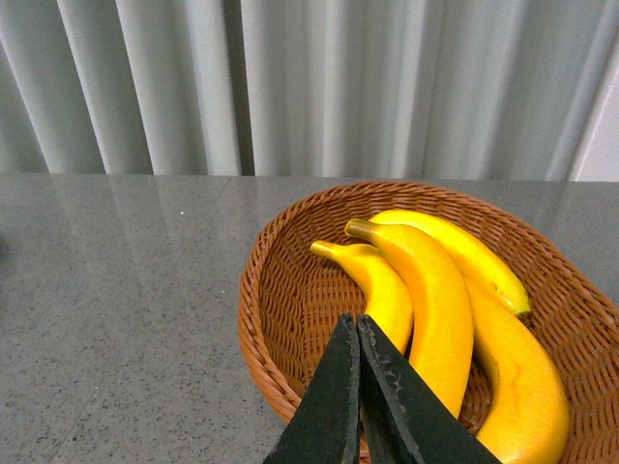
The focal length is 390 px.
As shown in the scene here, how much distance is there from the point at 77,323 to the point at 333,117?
44.1 centimetres

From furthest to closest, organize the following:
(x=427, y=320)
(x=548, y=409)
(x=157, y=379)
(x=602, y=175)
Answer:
(x=602, y=175) → (x=157, y=379) → (x=427, y=320) → (x=548, y=409)

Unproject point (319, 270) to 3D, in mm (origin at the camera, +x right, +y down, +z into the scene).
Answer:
(9, 34, 389)

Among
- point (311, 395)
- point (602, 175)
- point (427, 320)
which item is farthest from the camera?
point (602, 175)

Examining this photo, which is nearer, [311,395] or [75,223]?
[311,395]

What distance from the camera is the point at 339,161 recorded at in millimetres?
642

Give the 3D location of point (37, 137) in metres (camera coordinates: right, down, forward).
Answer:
(-0.474, -0.172, 0.662)

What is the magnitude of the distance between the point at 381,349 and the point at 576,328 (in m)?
0.26

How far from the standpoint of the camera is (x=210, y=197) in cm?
57.1

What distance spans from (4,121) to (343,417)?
31.85 inches

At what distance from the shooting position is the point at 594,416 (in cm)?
22.2

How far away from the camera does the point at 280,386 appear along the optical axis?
0.20 metres

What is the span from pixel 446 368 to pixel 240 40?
20.68 inches

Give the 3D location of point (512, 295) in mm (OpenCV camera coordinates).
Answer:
(160, 46, 303)

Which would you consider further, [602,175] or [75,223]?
[602,175]

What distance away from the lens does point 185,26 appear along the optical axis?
1.874 ft

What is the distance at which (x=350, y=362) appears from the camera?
77 millimetres

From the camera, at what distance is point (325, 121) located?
1.983 feet

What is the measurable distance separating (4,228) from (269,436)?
18.25 inches

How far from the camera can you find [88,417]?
261 mm

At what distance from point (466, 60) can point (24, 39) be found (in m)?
0.65

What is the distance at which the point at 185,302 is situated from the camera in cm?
36.5

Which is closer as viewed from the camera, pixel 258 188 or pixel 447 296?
pixel 447 296
